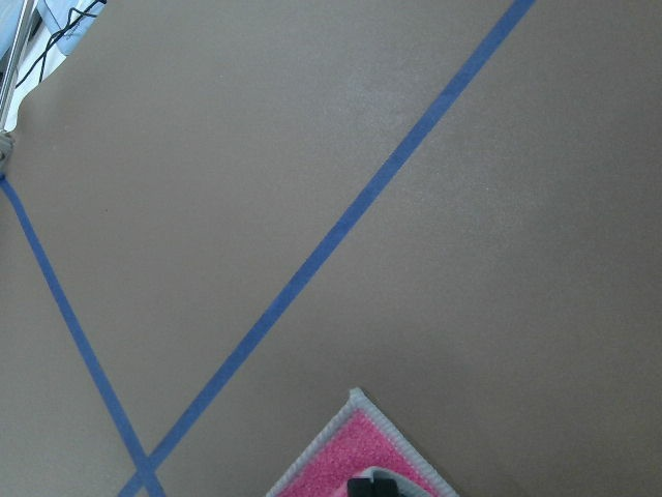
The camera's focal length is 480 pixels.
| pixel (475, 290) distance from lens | 21.9 cm |
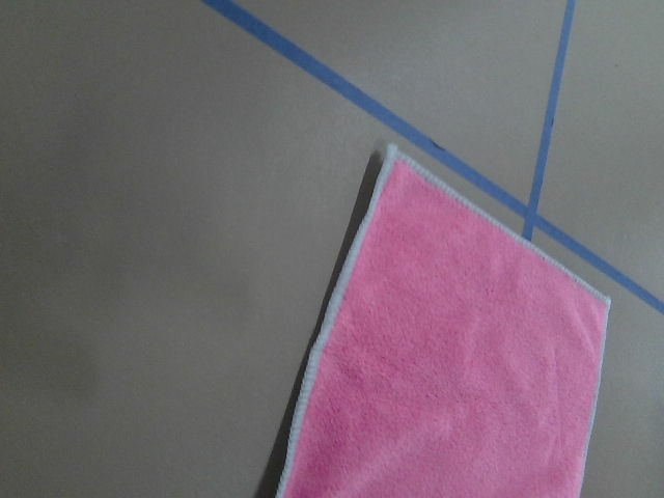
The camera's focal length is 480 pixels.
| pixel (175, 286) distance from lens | 21.7 cm |
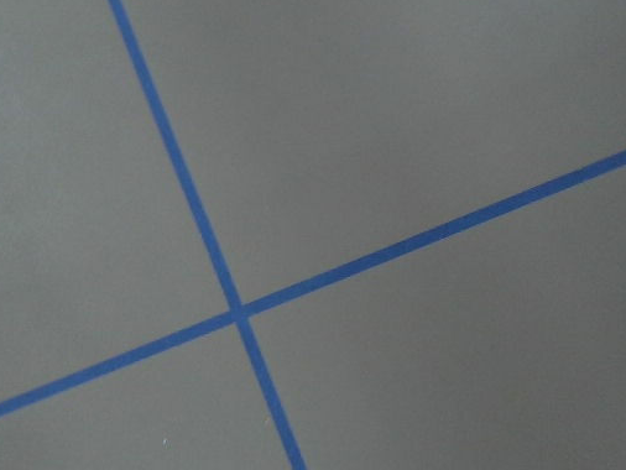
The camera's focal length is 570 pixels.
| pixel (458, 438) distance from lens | 39.8 cm |
